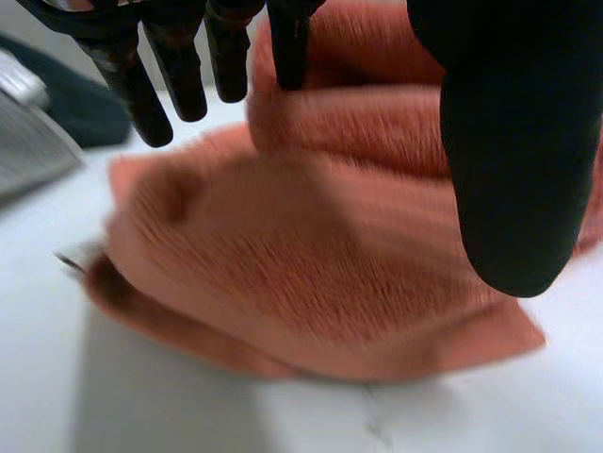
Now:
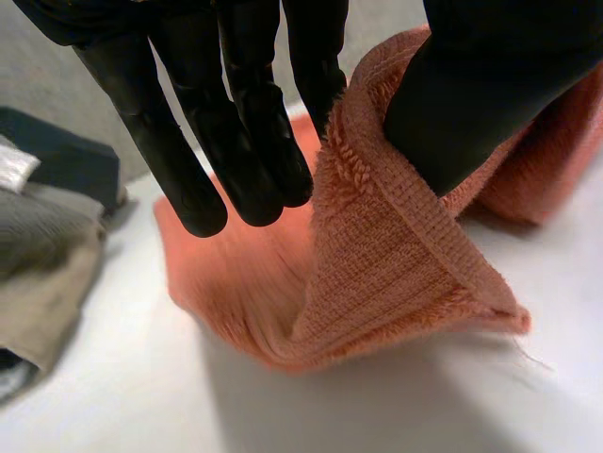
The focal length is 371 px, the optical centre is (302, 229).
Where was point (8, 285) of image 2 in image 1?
out of view
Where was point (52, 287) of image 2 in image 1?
out of view
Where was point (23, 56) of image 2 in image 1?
out of view
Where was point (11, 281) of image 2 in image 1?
out of view
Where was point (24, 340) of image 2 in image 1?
out of view
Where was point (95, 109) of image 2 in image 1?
out of view
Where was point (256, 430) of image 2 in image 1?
out of view
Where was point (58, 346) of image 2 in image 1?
out of view
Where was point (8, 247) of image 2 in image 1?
out of view
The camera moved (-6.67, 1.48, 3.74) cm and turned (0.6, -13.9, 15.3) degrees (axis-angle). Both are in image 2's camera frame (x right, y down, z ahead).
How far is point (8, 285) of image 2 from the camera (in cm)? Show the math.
Match in image 1: out of view, so can't triangulate
Depth ≈ 24.6 cm
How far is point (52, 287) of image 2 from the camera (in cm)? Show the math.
Match in image 1: out of view, so can't triangulate
Depth ≈ 23.9 cm
